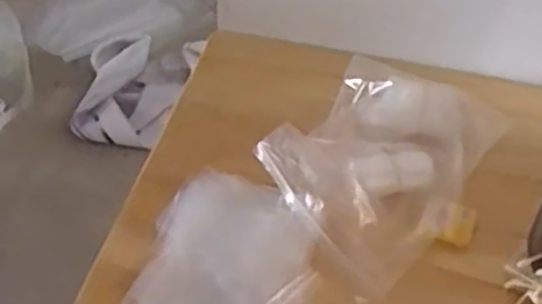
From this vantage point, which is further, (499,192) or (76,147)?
(76,147)

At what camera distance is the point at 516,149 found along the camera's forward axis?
0.810m

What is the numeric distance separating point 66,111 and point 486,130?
38.66 inches

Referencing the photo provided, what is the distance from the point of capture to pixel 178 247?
72.0cm

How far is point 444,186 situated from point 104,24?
1149mm

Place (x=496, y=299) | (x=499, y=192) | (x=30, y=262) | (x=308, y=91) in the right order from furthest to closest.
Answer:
(x=30, y=262), (x=308, y=91), (x=499, y=192), (x=496, y=299)

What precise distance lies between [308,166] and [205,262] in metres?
0.132

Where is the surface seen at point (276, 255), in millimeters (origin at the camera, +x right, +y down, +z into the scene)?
(4, 93, 712)

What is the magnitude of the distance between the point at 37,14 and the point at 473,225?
50.47 inches

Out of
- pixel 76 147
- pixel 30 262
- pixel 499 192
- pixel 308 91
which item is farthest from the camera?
pixel 76 147

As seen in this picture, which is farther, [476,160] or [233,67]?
[233,67]

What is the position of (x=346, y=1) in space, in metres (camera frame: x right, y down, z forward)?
(0.089, -0.181, 0.916)

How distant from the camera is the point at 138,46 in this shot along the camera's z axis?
1.650 m

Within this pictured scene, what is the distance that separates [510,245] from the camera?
29.06 inches

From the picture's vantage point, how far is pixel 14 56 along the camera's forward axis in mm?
1552

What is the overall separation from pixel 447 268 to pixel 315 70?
0.290 meters

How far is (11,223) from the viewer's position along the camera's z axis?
1.360 meters

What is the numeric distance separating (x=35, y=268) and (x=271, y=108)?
0.663 m

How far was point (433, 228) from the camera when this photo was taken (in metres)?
0.742

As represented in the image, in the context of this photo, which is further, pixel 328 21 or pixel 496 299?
pixel 328 21

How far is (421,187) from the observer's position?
757 mm

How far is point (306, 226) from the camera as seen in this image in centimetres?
72.3

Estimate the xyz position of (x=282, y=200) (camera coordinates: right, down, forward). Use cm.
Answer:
(1.0, 4.5, 74.9)
